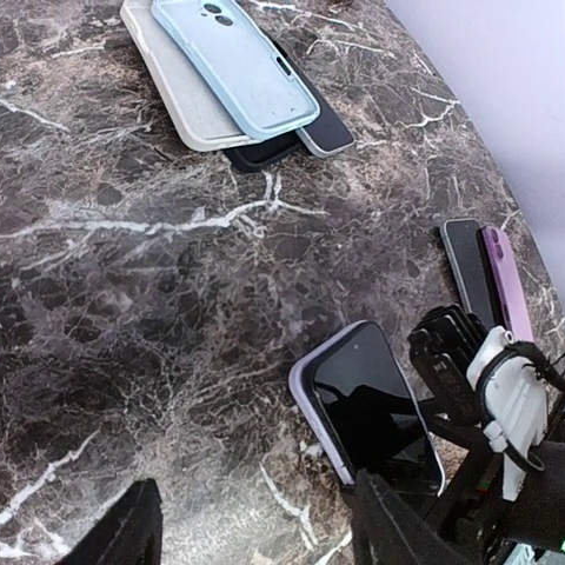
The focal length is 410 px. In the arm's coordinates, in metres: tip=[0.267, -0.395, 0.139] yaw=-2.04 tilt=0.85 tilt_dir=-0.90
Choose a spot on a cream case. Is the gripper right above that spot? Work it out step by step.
Cream case: at (171, 88)
Spot straight below the gripper: (154, 456)
Error right in the image ≈ -0.012 m (as if seen from straight overhead; perspective puts the point's pixel right of the landing spot)
Error up in the image ≈ 0.226 m
Image right, in the arm's axes = (cos(yaw), sin(yaw)) = (cos(-2.04), sin(-2.04)) = (-0.452, -0.892)
Image up, in the arm's axes = (-sin(yaw), cos(yaw)) = (0.892, -0.452)
Move = error right × image right + error up × image up = -0.012 × (-0.452, -0.892) + 0.226 × (0.892, -0.452) = (0.207, -0.091) m
New position = tip + move = (0.267, -0.395) + (0.207, -0.091) = (0.474, -0.486) m
Length of the move = √(0.207² + (-0.091)²) = 0.226 m
Lined up (within 0.02 m)? 0.226 ≥ 0.02, so no
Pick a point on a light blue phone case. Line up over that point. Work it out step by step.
Light blue phone case: at (234, 65)
Spot straight below the gripper: (154, 456)
Error right in the image ≈ 0.030 m
Error up in the image ≈ 0.261 m
Image right, in the arm's axes = (cos(yaw), sin(yaw)) = (cos(-2.04), sin(-2.04)) = (-0.452, -0.892)
Image up, in the arm's axes = (-sin(yaw), cos(yaw)) = (0.892, -0.452)
Move = error right × image right + error up × image up = 0.030 × (-0.452, -0.892) + 0.261 × (0.892, -0.452) = (0.219, -0.145) m
New position = tip + move = (0.267, -0.395) + (0.219, -0.145) = (0.486, -0.540) m
Length of the move = √(0.219² + (-0.145)²) = 0.263 m
Lined up before the move (within 0.02 m)? 0.263 ≥ 0.02, so no
